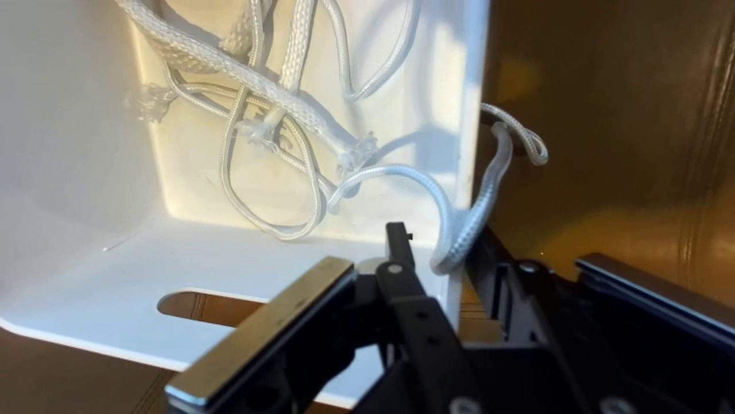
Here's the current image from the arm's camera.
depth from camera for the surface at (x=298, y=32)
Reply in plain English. The estimated depth of the surface at (x=298, y=32) from the camera is 30.4 cm.
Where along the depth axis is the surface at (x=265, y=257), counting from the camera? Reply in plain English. Relative to the camera, the surface at (x=265, y=257) sits at a depth of 33.3 cm.
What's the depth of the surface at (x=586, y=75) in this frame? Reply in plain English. Measured from the camera, the surface at (x=586, y=75) is 30.3 cm away.
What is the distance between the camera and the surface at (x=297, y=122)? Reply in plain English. The z-distance from the camera to the surface at (x=297, y=122) is 32.7 cm.
